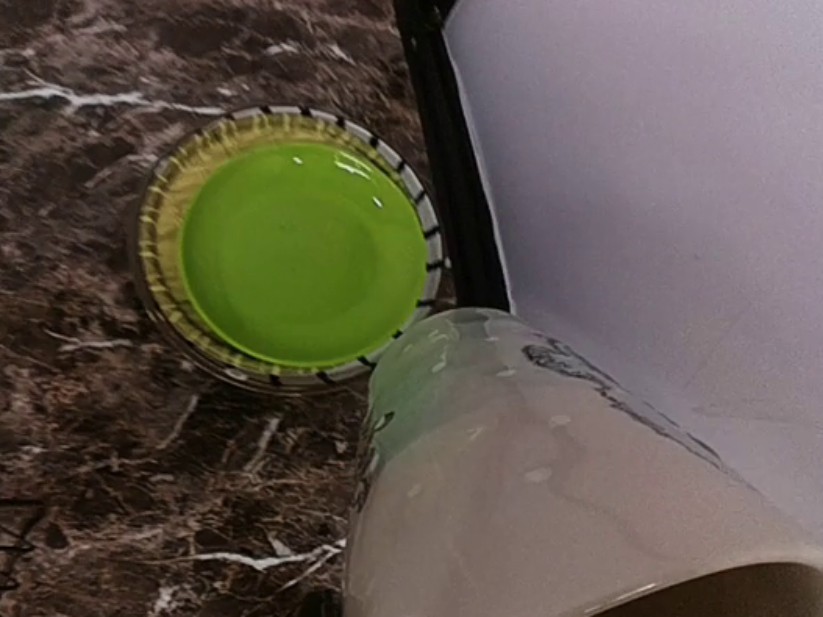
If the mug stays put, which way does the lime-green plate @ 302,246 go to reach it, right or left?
right
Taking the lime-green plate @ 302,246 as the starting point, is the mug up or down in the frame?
down
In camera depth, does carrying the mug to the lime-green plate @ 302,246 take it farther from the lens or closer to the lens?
farther
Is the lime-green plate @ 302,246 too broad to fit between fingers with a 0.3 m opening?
No.
